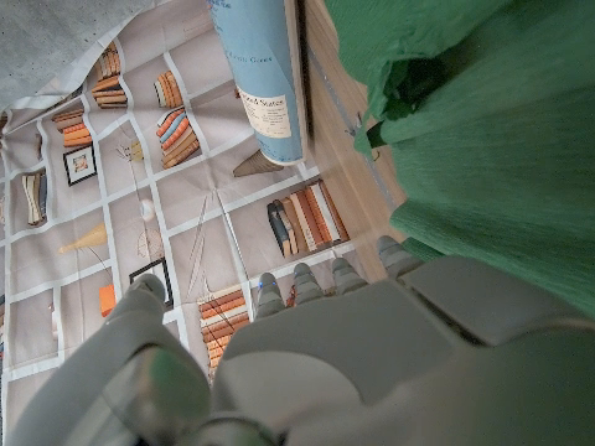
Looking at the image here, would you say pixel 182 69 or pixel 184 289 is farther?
pixel 182 69

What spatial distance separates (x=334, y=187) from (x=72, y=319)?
655 mm

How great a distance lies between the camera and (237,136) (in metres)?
0.682

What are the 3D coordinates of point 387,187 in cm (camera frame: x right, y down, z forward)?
(9.2, -3.4, 30.8)

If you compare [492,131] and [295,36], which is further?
[295,36]

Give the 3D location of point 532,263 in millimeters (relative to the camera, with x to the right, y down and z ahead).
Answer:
(109, 18, 147)

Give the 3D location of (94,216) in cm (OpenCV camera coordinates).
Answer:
(-53.1, -1.6, 65.8)

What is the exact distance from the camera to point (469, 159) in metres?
0.173

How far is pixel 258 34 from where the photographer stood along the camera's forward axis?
13.26 inches

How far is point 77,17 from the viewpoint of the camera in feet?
2.509

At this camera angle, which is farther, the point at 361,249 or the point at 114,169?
the point at 114,169

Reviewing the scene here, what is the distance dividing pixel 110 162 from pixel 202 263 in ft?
1.306

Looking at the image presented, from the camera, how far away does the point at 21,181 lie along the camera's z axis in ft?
2.354

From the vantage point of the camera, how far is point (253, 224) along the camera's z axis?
24.09 inches

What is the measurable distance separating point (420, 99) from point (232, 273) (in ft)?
1.638

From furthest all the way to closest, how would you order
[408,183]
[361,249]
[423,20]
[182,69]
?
[182,69] > [361,249] > [408,183] > [423,20]

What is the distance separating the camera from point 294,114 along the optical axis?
1.484 feet

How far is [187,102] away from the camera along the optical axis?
73.3 cm

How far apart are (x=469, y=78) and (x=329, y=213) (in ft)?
1.571

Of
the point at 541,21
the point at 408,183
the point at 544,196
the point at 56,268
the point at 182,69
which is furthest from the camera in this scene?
the point at 182,69

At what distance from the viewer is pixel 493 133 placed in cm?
15.2

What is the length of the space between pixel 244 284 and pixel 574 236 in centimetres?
50.9

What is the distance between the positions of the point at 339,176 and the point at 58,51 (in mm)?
997
